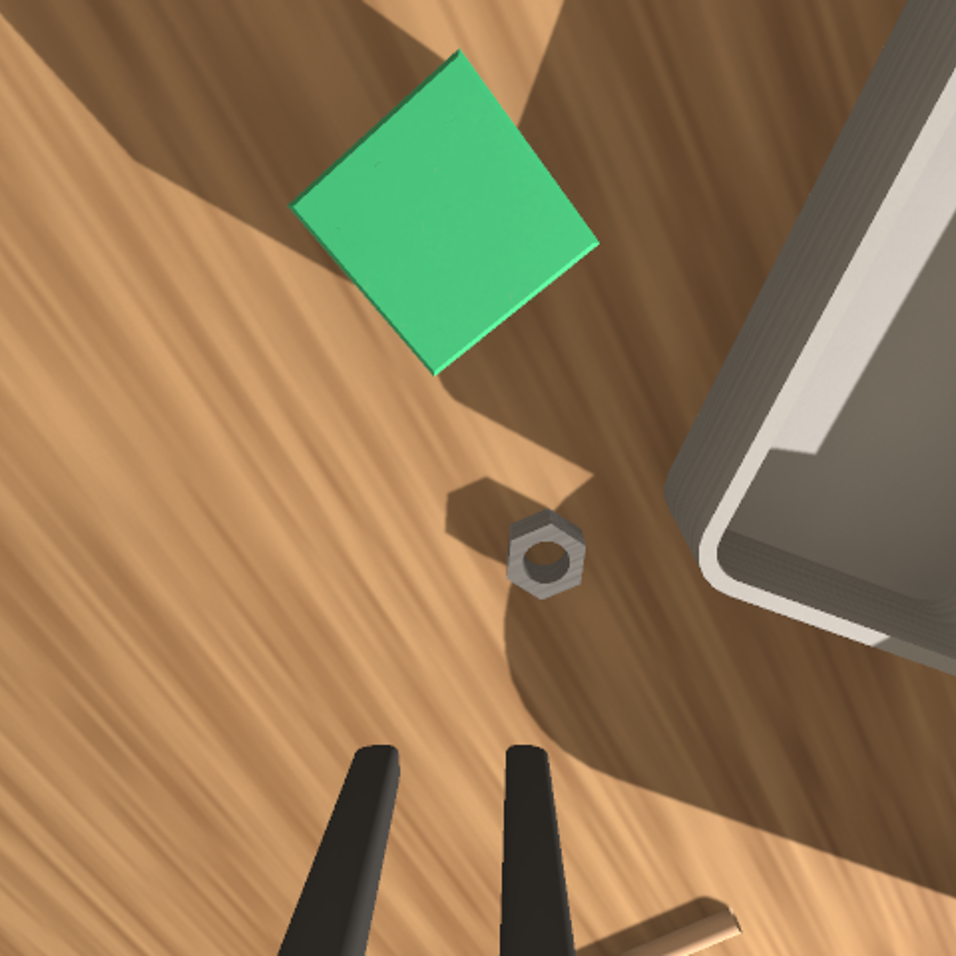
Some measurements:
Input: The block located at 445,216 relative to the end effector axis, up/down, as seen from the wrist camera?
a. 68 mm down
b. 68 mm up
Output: b
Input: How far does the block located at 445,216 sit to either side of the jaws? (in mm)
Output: 2 mm left
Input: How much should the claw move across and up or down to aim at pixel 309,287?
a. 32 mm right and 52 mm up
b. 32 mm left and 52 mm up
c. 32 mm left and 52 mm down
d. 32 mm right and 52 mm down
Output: b
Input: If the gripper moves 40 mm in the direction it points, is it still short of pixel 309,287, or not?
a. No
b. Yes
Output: b
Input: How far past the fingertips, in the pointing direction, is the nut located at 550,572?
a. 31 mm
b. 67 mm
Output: b
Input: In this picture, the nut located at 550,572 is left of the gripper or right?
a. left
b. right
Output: b
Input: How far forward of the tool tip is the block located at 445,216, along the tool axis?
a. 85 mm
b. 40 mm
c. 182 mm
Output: b
